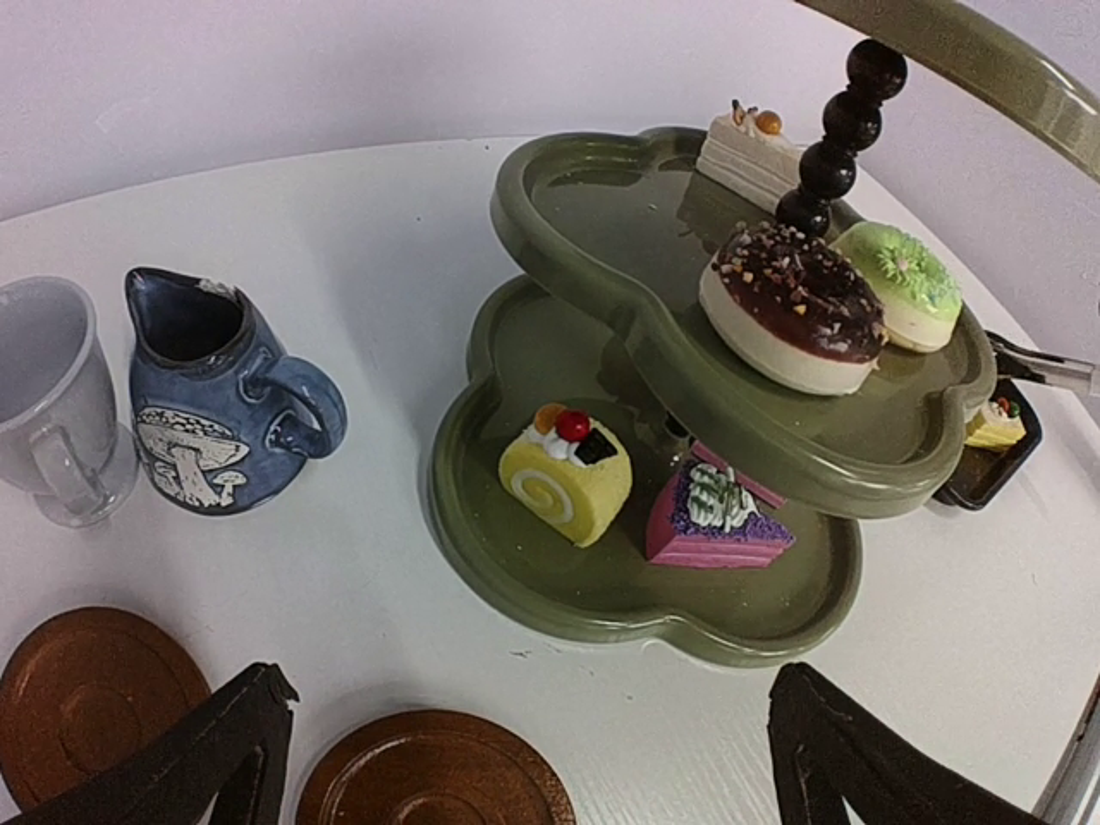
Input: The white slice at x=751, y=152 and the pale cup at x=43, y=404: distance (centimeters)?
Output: About 32.6 centimeters.
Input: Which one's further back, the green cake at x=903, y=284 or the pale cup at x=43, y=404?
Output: The green cake is farther.
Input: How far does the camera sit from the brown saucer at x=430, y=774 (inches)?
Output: Estimated at 7.8 inches.
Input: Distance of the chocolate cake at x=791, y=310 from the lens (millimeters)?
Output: Somewhere near 166 millimeters.
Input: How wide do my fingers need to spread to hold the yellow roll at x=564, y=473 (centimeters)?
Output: Somewhere near 5.6 centimeters.
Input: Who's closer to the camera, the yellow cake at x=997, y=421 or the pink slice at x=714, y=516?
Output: The pink slice sits closer.
